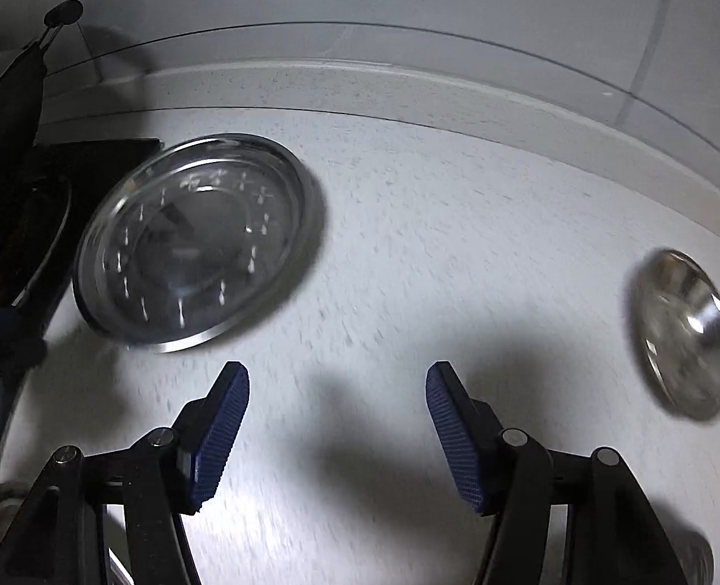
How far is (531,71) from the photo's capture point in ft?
0.733

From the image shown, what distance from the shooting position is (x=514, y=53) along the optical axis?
21.5 centimetres

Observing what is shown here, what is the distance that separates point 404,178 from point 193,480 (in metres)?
0.239

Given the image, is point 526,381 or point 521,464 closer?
point 521,464

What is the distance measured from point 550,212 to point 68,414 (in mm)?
381

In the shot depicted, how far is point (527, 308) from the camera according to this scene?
0.659 ft

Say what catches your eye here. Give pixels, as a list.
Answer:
- larger bowl [681, 334]

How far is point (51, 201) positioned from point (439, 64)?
0.387 meters

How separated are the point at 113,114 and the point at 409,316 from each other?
453 millimetres

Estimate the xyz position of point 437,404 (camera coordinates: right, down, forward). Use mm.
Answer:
(26, 37, 109)

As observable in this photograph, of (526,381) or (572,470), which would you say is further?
(526,381)

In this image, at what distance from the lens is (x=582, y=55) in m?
0.191

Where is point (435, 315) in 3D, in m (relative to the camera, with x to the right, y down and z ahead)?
(0.044, 0.014, 0.200)

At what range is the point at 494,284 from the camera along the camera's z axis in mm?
209

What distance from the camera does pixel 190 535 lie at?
13.7cm

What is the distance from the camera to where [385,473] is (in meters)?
0.159

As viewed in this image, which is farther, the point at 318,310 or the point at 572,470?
the point at 318,310

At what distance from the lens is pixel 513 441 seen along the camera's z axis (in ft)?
0.248
